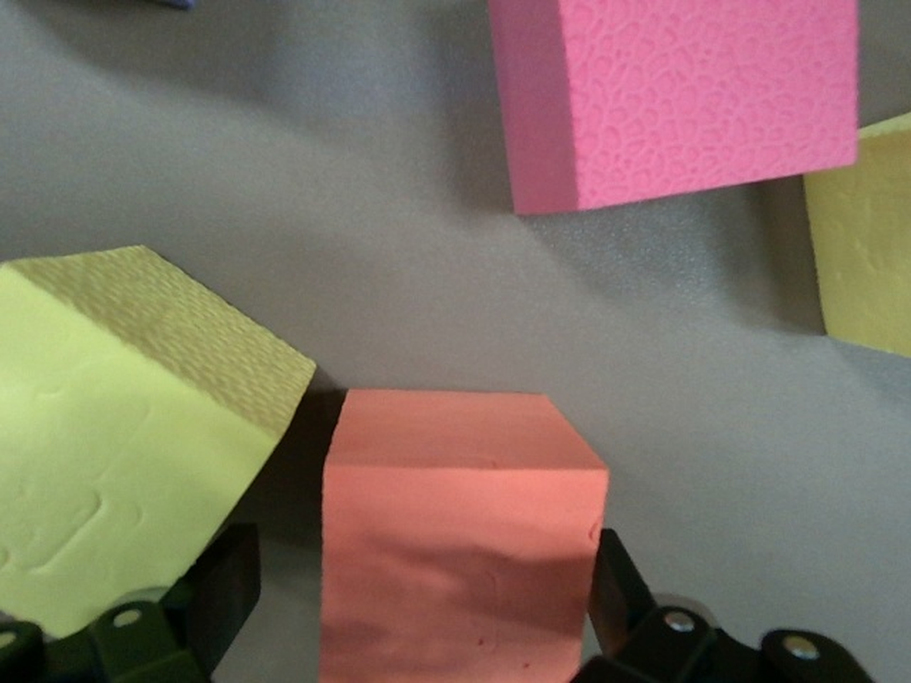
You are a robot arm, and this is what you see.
**Question:** How much must you move, and which ways, to put your fingers on the pink block at (x=463, y=498) (mm)? Just the number. Positive means left and down and forward.
**Answer:** -11, -34, -43

**Question:** up or down, gripper frame, gripper line to the yellow block at (x=150, y=399), how far
(Unit: mm) Just the number. Count down as positive.
**Answer:** -58

**Question:** Does the end effector have to travel left to line up with the yellow block at (x=150, y=399)? (yes/no)
**Answer:** yes

